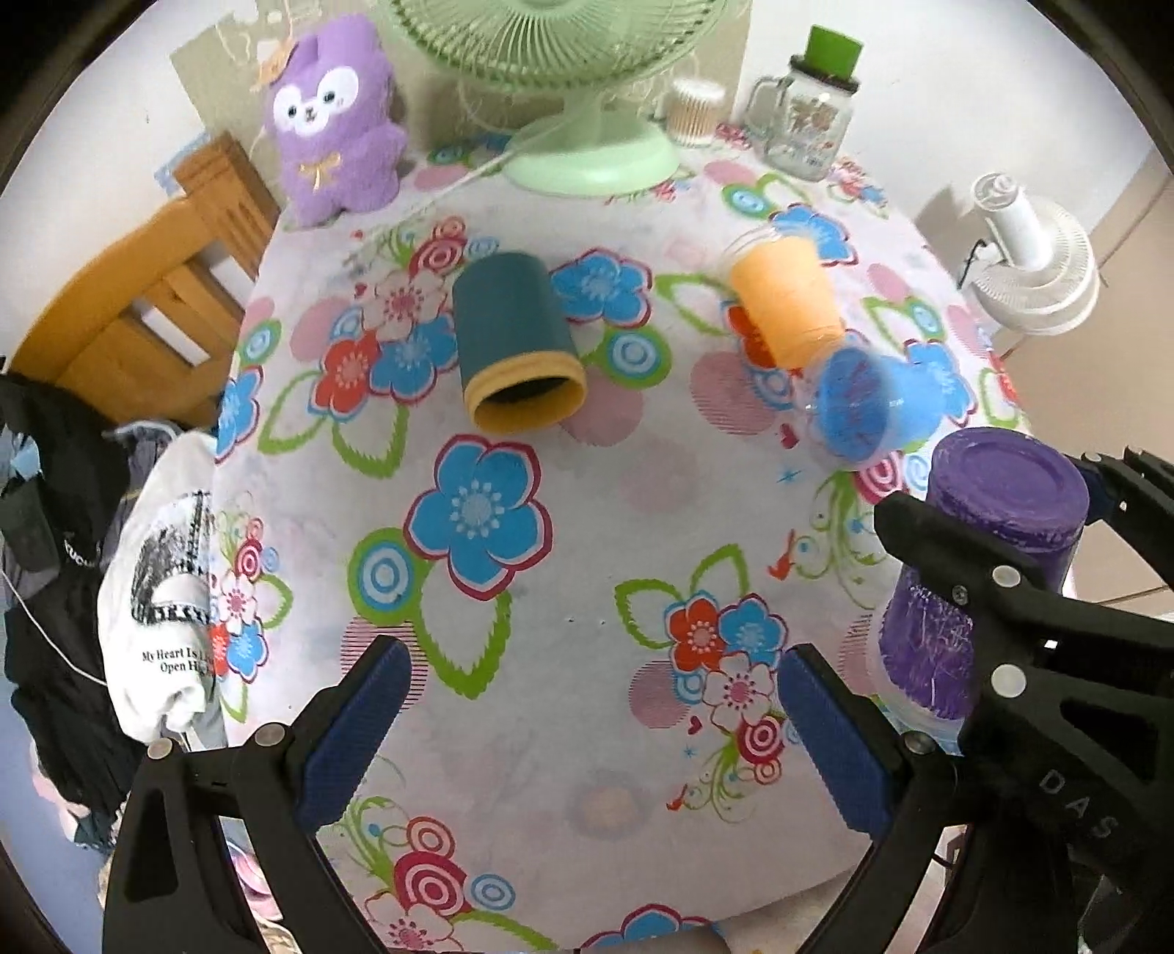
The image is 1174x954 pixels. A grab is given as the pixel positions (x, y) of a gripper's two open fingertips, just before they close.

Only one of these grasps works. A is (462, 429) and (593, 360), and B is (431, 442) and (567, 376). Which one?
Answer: A

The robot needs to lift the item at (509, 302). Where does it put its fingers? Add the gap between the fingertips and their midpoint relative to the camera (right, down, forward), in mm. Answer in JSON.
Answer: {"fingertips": [[444, 357], [583, 321]], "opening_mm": 87, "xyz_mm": [-47, -104, 254]}

